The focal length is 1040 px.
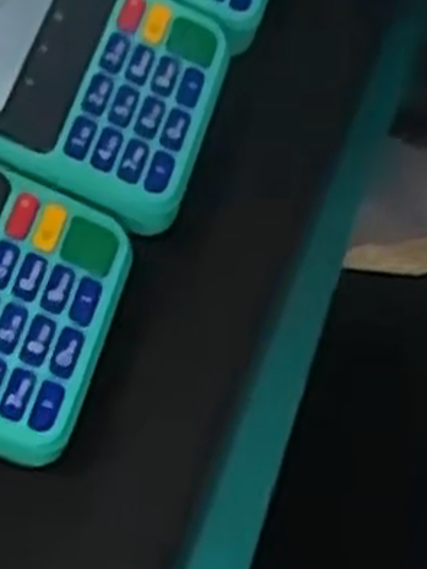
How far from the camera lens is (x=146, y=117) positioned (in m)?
0.306

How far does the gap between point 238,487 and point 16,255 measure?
0.091 meters

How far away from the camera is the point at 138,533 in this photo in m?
0.296

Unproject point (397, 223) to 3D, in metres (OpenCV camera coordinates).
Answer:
(0.118, -0.040, 0.686)

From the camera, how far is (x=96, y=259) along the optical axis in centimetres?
29.4

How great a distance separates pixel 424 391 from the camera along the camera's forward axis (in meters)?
0.504

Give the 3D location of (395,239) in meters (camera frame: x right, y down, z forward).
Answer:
(0.119, -0.030, 0.694)

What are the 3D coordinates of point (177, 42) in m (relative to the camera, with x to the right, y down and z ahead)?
(-0.011, -0.075, 0.320)

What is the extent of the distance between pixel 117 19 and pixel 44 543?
15.6 centimetres

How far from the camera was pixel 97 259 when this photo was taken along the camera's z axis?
29.4cm

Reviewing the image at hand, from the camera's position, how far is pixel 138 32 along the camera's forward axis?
0.315m

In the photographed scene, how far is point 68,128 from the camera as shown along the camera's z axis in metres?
0.297

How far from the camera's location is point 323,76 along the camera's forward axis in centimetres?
41.3

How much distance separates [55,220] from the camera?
11.48 inches
